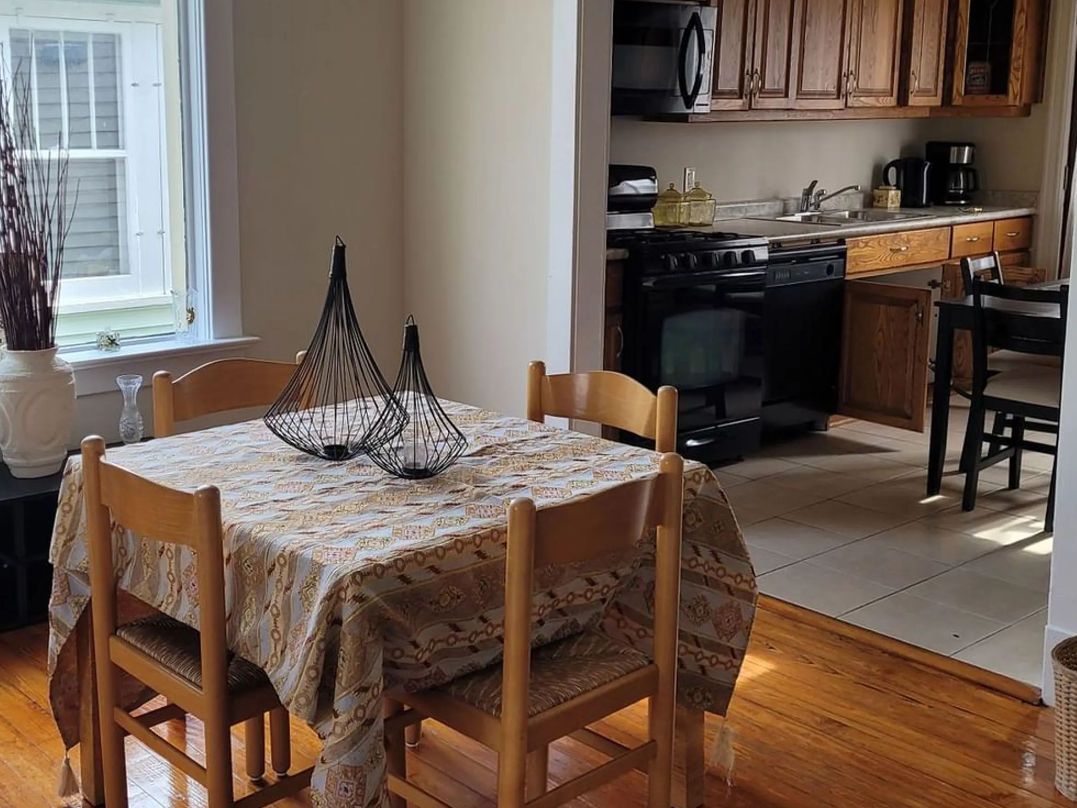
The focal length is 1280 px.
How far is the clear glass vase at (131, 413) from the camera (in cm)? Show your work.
Edges: (129, 374), (131, 444)
Real size ≈ 19.7 cm
Size in the image = √((131 - 129)² + (444 - 374)²) = 70 px
Depth = focal length · real size / size in the image = 1280 · 19.7 / 70 = 360.2 cm
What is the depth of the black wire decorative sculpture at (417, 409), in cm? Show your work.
Edges: (407, 318), (465, 450)
Real size ≈ 27.7 cm
Size in the image = √((465 - 407)² + (450 - 318)²) = 144 px
Depth = focal length · real size / size in the image = 1280 · 27.7 / 144 = 246.2 cm
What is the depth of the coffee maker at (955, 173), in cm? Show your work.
Edges: (952, 141), (952, 205)
Real size ≈ 33.8 cm
Size in the image = 205 - 141 = 64 px
Depth = focal length · real size / size in the image = 1280 · 33.8 / 64 = 676.0 cm
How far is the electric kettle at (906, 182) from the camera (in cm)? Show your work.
Edges: (907, 156), (907, 207)
Real size ≈ 26.8 cm
Size in the image = 207 - 156 = 51 px
Depth = focal length · real size / size in the image = 1280 · 26.8 / 51 = 672.6 cm
